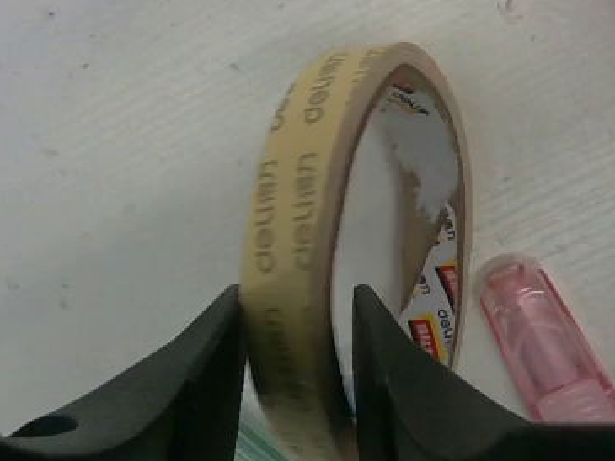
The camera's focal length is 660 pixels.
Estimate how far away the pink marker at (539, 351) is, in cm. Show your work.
Actual size ≈ 2.2 cm
Endpoints: (509, 368), (579, 331)
Size in the image = √((579 - 509)² + (368 - 331)²) = 79 px
Depth = focal length · actual size / size in the image = 660 · 2.2 / 79 = 18.4 cm
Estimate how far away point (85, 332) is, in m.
0.212
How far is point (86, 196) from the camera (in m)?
0.201
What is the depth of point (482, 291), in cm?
19.0
